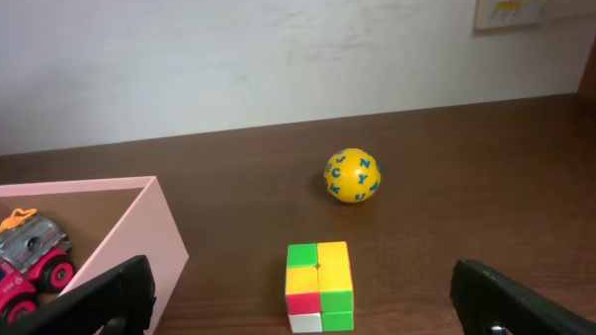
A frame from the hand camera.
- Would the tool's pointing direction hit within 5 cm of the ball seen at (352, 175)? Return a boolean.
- False
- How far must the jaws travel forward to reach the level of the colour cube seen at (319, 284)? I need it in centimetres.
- Approx. 10.2 cm
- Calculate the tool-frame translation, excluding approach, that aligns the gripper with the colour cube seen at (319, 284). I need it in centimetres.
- 0.9 cm to the right; 11.1 cm down
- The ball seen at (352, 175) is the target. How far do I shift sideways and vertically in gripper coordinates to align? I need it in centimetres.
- 4.9 cm to the right; 9.6 cm down
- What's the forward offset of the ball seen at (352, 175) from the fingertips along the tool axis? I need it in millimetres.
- Approx. 243 mm
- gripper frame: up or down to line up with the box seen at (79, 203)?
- Down
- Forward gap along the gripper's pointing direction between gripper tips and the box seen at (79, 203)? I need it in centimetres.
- Approx. 17.4 cm
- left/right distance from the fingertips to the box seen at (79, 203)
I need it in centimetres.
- 20.9 cm to the left
